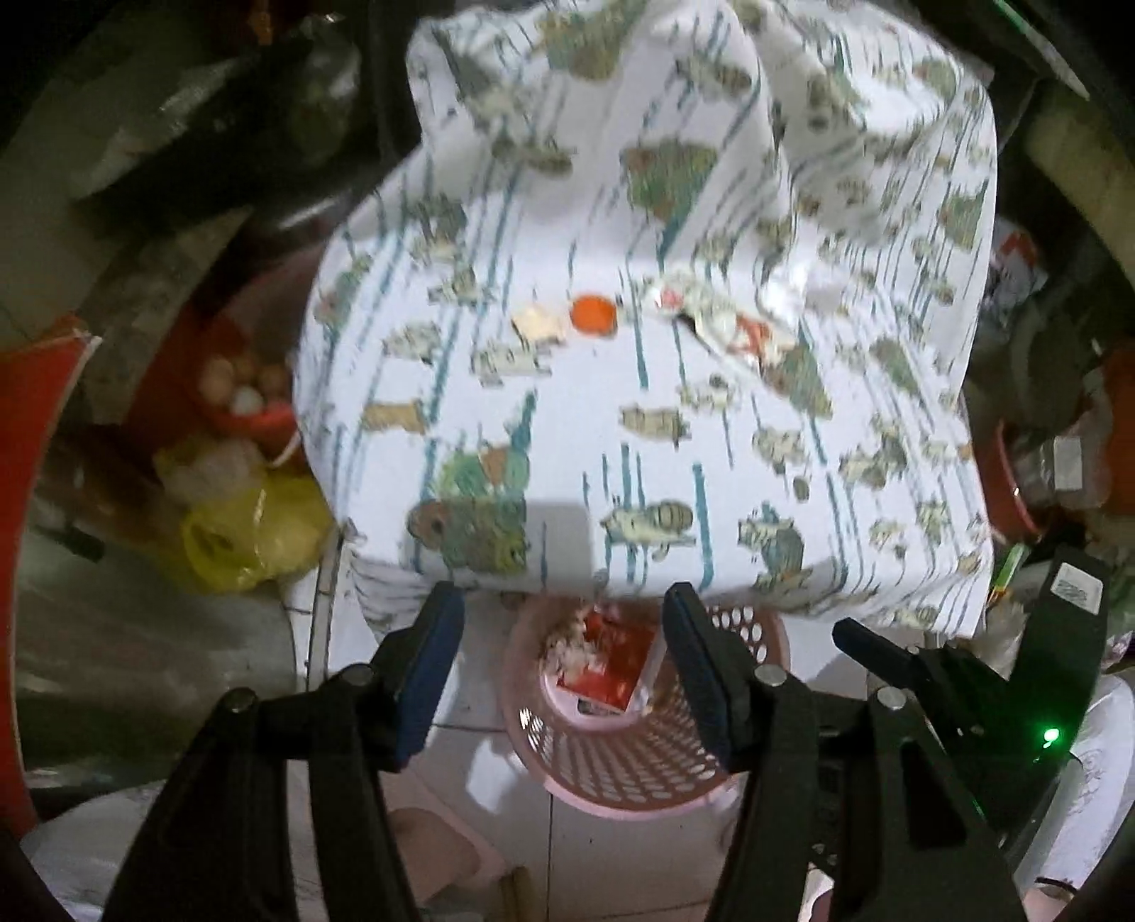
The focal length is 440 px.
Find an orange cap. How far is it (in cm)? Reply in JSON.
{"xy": [594, 313], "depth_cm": 29.0}
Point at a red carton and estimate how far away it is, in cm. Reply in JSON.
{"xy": [604, 667], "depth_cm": 48.5}
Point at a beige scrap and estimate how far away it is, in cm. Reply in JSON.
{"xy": [540, 323], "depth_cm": 28.4}
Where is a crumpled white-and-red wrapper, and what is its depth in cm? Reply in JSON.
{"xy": [717, 323], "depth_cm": 29.4}
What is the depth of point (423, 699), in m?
0.08
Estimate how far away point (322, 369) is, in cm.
26.3
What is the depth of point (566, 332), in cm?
28.6
